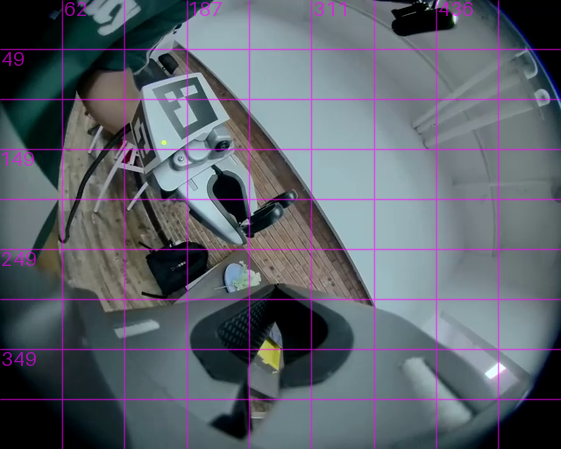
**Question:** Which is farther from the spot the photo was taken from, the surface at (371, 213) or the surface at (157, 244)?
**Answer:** The surface at (157, 244) is further.

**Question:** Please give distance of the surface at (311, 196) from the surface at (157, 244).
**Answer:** Around 61.5 inches.

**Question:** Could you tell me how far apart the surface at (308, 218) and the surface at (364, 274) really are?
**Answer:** ~26.3 inches

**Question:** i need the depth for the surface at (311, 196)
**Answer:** 37.0 inches, roughly.

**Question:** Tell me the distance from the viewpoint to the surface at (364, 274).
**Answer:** I'd say 37.8 inches.

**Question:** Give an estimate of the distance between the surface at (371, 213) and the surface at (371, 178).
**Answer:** Looks like 10.7 inches.

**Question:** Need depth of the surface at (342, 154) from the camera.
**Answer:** About 34.6 inches.

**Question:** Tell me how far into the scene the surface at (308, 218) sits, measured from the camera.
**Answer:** About 42.1 inches.

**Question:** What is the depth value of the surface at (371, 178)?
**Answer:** 34.8 inches.

